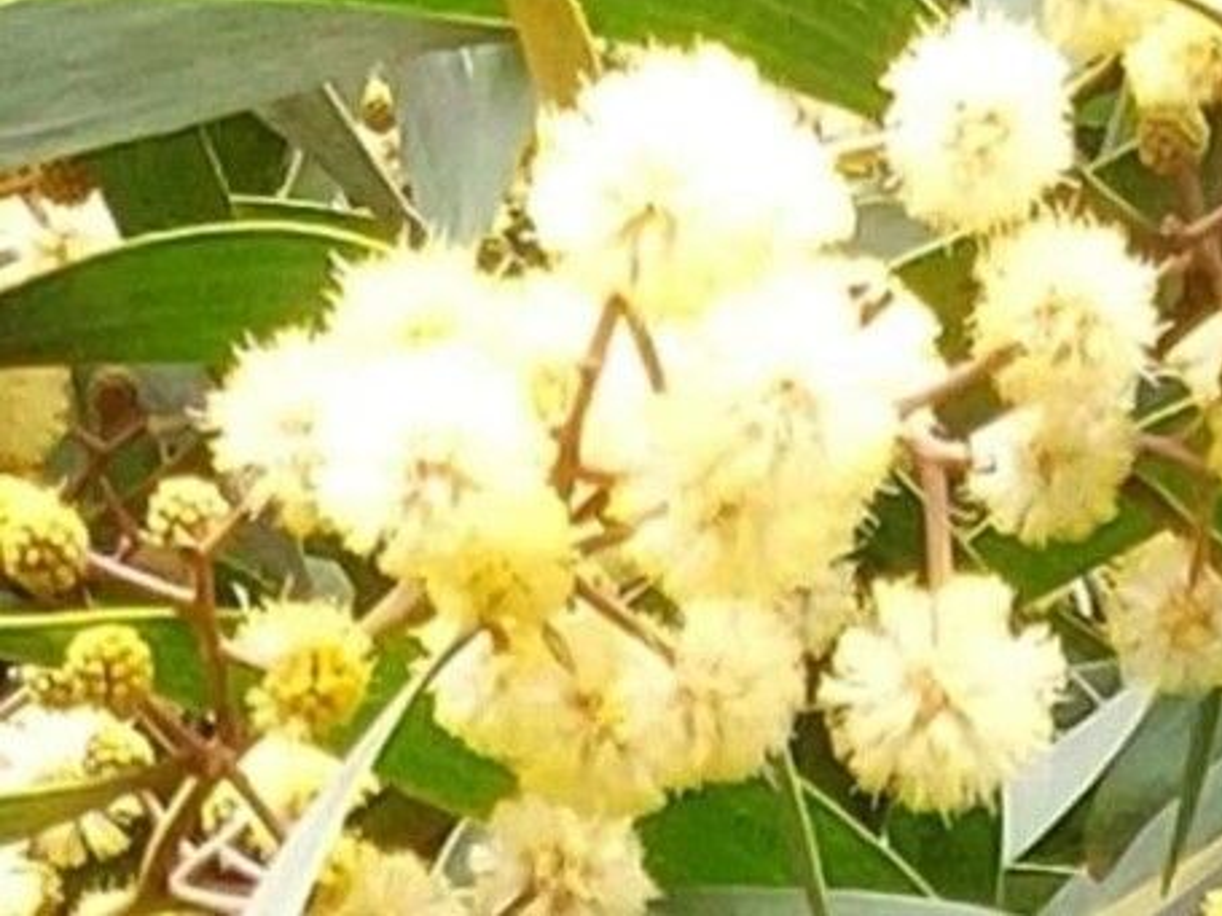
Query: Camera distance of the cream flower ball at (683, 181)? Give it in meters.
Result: About 0.210m
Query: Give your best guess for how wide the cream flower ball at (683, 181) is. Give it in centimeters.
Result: About 1.3cm
